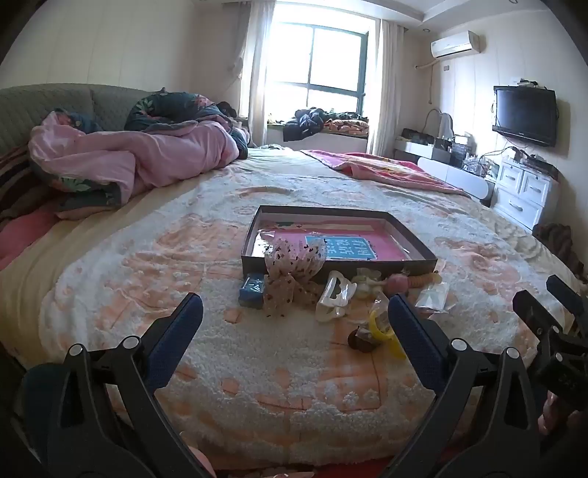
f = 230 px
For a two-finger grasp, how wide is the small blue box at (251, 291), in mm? About 28 millimetres
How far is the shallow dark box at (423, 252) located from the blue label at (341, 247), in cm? About 15.0 centimetres
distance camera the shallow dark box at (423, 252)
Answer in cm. About 35.0 centimetres
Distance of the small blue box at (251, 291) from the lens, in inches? About 9.8 inches
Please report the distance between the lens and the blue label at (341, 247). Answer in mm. About 404 millimetres
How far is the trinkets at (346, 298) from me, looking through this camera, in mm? About 246 millimetres
